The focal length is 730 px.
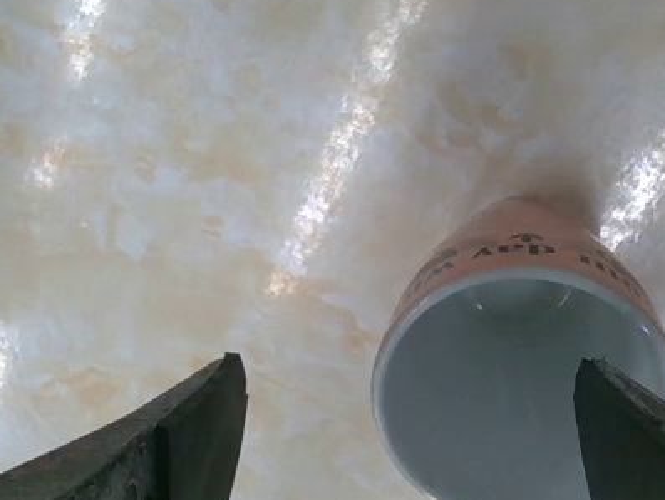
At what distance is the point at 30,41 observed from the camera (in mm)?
249

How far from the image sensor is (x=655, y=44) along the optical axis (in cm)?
20.3

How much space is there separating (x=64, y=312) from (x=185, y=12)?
12.1cm

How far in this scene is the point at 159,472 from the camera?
0.103 metres

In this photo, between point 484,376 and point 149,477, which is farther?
point 484,376

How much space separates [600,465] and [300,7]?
0.528 feet

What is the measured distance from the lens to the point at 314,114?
0.770 feet

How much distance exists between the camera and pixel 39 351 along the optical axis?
0.958 ft

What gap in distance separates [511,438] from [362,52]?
0.402 feet

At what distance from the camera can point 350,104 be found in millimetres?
231

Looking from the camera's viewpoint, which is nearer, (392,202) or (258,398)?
(392,202)

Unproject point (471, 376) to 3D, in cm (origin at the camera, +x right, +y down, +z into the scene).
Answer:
(4.1, 3.7, 20.7)

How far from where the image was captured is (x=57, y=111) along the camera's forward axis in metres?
0.255

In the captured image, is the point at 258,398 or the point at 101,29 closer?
the point at 101,29

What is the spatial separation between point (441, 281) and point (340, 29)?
0.104 meters

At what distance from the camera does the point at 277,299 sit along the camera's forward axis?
261mm

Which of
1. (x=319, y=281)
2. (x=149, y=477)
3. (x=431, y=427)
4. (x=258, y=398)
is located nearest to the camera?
(x=149, y=477)

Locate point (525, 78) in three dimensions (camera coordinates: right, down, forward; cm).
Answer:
(5.9, -5.2, 21.5)

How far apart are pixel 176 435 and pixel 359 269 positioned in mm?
146

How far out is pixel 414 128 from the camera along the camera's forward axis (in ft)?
0.750

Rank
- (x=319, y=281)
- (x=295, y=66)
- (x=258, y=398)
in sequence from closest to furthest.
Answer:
(x=295, y=66), (x=319, y=281), (x=258, y=398)

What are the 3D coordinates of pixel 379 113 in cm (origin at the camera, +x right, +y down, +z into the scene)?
(1.5, -4.3, 23.0)

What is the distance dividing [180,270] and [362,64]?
98 millimetres
